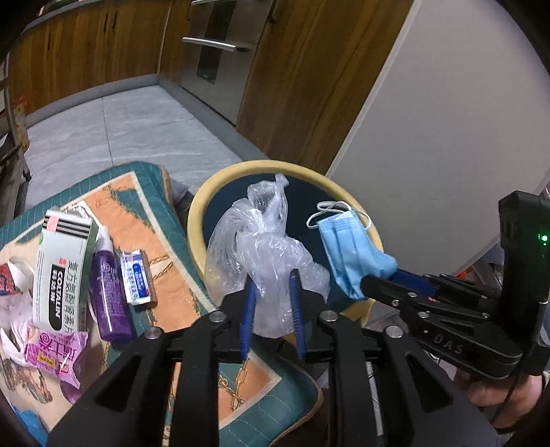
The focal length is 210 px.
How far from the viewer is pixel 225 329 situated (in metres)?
0.072

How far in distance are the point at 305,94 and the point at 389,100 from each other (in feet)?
0.878

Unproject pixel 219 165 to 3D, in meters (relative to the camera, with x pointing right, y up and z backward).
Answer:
(-0.184, 0.211, -0.705)

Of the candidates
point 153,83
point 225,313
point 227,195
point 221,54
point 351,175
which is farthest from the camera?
point 153,83

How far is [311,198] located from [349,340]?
0.303 m

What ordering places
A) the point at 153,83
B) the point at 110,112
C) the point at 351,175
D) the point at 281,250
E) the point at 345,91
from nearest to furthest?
the point at 281,250
the point at 351,175
the point at 345,91
the point at 110,112
the point at 153,83

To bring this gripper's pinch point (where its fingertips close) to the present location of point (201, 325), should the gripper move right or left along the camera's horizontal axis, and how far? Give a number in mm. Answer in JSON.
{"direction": "left", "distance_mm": 27}

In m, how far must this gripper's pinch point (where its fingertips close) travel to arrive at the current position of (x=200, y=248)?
0.094

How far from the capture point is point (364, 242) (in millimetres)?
167

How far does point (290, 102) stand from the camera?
487 mm

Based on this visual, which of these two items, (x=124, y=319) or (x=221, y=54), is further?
(x=221, y=54)

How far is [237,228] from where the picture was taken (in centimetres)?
12.9

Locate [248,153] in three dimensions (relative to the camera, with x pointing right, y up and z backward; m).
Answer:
(-0.082, 0.251, -0.701)

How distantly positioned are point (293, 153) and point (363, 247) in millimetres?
448

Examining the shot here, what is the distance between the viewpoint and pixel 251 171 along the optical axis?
11.96 inches

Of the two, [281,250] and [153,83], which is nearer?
[281,250]

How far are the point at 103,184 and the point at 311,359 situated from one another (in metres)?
0.325

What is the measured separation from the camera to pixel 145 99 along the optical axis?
93.9 centimetres

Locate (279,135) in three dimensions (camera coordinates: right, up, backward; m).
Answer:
(0.022, 0.255, -0.563)

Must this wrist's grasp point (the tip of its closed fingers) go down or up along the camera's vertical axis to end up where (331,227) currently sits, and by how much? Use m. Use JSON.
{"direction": "up", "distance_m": 0.033}

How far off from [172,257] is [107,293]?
84mm

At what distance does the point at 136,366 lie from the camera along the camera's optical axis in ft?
0.161

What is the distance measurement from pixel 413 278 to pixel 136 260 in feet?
0.854

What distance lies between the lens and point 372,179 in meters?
0.318

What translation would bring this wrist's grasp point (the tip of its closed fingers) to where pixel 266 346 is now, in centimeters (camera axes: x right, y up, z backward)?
(-0.5, -8.1, -4.9)

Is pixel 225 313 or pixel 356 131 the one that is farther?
pixel 356 131

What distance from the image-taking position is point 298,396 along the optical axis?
15.3cm
